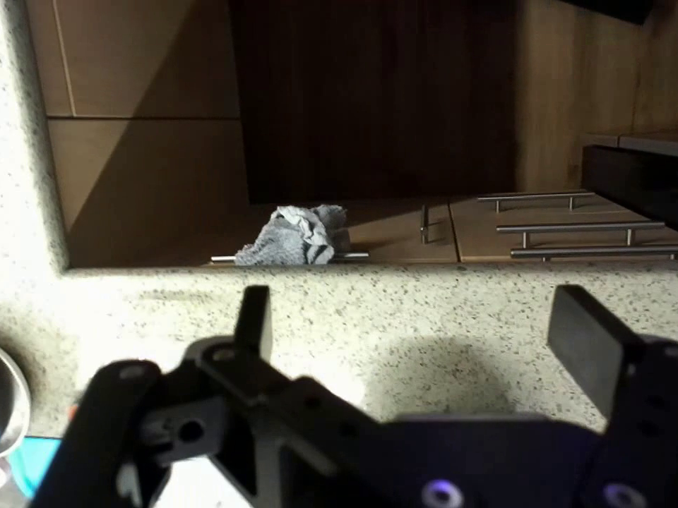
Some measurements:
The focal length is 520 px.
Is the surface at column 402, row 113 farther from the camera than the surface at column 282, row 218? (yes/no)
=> Yes.
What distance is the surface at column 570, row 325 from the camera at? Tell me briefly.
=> Looking through the camera, the surface at column 570, row 325 is about 15.1 centimetres away.
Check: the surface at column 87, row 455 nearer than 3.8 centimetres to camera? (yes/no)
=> No.
